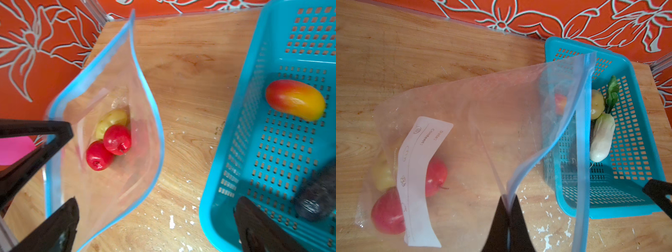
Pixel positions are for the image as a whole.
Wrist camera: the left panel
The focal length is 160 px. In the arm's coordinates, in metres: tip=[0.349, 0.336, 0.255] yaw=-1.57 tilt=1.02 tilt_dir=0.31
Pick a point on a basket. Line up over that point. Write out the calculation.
Basket: at (258, 47)
Going straight down, the gripper lands at: (203, 203)
Gap right in the image ~ 0.109 m
Gap up in the image ~ 0.195 m
Image right, in the arm's axes = (cos(yaw), sin(yaw)) = (cos(-1.57), sin(-1.57)) = (0.001, -1.000)
Image up, in the arm's axes = (-sin(yaw), cos(yaw)) = (1.000, 0.001)
Move = gap right * image right + gap up * image up = 0.109 * (0.001, -1.000) + 0.195 * (1.000, 0.001) = (0.195, -0.109) m
Target = tip + move = (0.349, 0.336) + (0.195, -0.109) = (0.544, 0.227) m
Length of the move = sqrt(0.195**2 + (-0.109)**2) = 0.223 m
Lined up to begin with (within 0.02 m)? 0.223 >= 0.02, so no
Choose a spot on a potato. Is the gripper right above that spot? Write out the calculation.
Potato: at (112, 120)
Going straight down, the gripper lands at: (203, 203)
Gap right in the image ~ -0.201 m
Gap up in the image ~ 0.164 m
Image right, in the arm's axes = (cos(yaw), sin(yaw)) = (cos(-1.57), sin(-1.57)) = (0.001, -1.000)
Image up, in the arm's axes = (-sin(yaw), cos(yaw)) = (1.000, 0.001)
Move = gap right * image right + gap up * image up = -0.201 * (0.001, -1.000) + 0.164 * (1.000, 0.001) = (0.164, 0.201) m
Target = tip + move = (0.349, 0.336) + (0.164, 0.201) = (0.513, 0.537) m
Length of the move = sqrt(0.164**2 + 0.201**2) = 0.259 m
Lined up (within 0.02 m)? 0.259 >= 0.02, so no
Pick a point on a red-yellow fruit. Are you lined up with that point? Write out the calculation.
Red-yellow fruit: at (295, 99)
Going straight down, the gripper lands at: (203, 203)
Gap right in the image ~ 0.147 m
Gap up in the image ~ 0.132 m
Image right, in the arm's axes = (cos(yaw), sin(yaw)) = (cos(-1.57), sin(-1.57)) = (0.001, -1.000)
Image up, in the arm's axes = (-sin(yaw), cos(yaw)) = (1.000, 0.001)
Move = gap right * image right + gap up * image up = 0.147 * (0.001, -1.000) + 0.132 * (1.000, 0.001) = (0.132, -0.147) m
Target = tip + move = (0.349, 0.336) + (0.132, -0.147) = (0.481, 0.189) m
Length of the move = sqrt(0.132**2 + (-0.147)**2) = 0.198 m
Lined up (within 0.02 m)? 0.198 >= 0.02, so no
